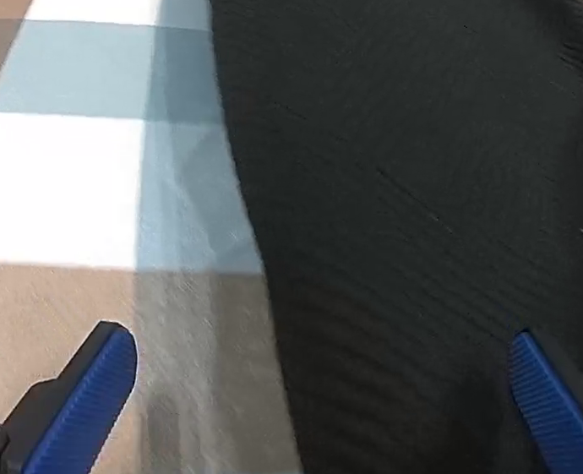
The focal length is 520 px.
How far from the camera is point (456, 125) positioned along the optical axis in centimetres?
22.0

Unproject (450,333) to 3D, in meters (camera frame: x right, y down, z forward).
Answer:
(0.050, 0.031, 0.161)

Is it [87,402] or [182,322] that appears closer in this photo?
[87,402]

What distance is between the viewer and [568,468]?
0.269 feet

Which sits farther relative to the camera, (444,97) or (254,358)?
(444,97)

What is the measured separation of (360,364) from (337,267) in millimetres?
33

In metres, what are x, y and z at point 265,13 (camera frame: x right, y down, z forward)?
(-0.013, -0.103, 0.228)

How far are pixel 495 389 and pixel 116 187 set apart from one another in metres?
0.15

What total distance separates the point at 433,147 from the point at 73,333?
153 mm

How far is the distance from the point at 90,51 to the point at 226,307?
142 mm

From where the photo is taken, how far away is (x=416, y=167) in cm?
19.9

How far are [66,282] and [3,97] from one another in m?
0.10

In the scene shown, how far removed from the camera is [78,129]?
0.641ft

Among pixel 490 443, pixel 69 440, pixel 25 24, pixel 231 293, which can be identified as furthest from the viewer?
pixel 25 24

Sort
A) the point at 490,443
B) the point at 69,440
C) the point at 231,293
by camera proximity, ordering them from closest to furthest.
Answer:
the point at 69,440, the point at 490,443, the point at 231,293

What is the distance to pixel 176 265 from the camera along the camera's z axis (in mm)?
173

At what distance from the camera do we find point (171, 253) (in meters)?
0.17

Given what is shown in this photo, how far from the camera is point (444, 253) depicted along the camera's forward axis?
0.18 m

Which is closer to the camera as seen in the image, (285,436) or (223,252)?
(285,436)

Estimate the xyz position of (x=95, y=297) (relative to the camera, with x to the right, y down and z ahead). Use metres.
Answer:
(-0.062, 0.020, 0.159)

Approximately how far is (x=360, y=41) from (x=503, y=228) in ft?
0.36

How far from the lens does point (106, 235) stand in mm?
172

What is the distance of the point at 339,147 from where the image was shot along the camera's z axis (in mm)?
196
